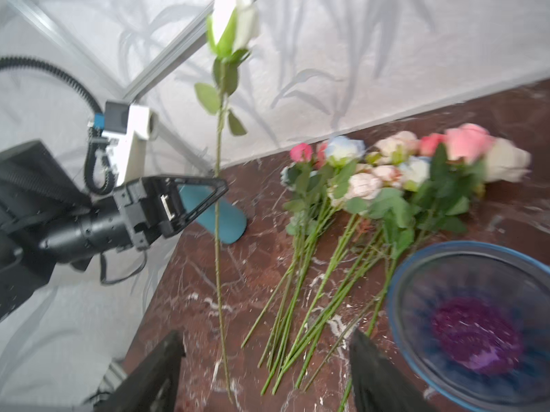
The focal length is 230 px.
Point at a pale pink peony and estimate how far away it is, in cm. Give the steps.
Pixel: (468, 140)
Endpoints: (467, 123), (473, 161)
Size in the image = sqrt((473 - 467)^2 + (161 - 123)^2) = 38 px
Physical size: about 5.2 cm
Depth = focal length * physical size / size in the image = 230 * 5.2 / 38 = 31.5 cm
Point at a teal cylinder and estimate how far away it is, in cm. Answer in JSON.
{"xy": [230, 213], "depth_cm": 63.7}
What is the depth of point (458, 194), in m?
0.34
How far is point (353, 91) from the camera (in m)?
0.57
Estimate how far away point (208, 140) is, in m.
0.90
